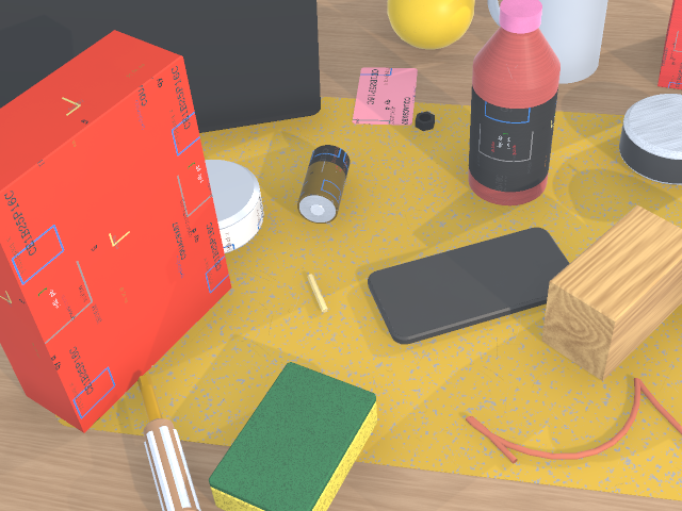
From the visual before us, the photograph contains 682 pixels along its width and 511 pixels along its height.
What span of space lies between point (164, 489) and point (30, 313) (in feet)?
0.447

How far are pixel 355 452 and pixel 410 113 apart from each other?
1.202ft

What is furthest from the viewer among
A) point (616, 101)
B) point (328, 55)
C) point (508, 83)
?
point (328, 55)

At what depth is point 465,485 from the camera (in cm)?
61.8

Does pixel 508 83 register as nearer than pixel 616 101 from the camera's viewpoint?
Yes

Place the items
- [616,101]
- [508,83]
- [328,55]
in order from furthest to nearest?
[328,55]
[616,101]
[508,83]

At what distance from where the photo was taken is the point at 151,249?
64.7 centimetres

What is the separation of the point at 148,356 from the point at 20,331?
107mm

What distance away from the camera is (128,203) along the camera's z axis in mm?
609

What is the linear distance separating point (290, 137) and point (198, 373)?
0.265 m

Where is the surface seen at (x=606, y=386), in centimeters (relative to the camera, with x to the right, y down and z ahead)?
(18.1, 9.0, 66.4)

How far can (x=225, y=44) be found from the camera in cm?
78.1

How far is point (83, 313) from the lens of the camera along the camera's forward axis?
0.614 metres

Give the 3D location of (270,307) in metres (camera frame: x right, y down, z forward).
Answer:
(-0.053, 0.039, 0.733)

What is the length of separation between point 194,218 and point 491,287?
0.732ft

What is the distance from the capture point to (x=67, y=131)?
0.552m

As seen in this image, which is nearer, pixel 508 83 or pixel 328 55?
pixel 508 83

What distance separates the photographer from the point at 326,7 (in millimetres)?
1020

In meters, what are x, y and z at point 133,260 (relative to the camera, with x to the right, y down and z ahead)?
(-0.134, 0.003, 0.635)

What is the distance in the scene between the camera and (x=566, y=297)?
644 millimetres

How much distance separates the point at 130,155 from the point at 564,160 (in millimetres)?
395

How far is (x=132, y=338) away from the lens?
66.7 centimetres
